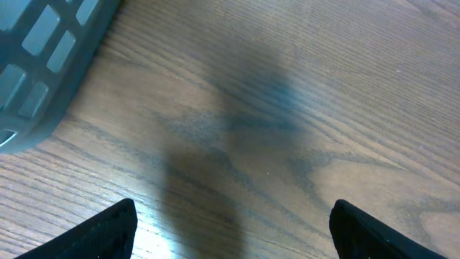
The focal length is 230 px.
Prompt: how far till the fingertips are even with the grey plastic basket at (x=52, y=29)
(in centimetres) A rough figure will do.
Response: 7

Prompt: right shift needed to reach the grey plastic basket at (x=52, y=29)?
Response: no

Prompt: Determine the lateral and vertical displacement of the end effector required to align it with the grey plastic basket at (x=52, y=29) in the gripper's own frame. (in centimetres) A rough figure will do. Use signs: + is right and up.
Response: [-10, 7]

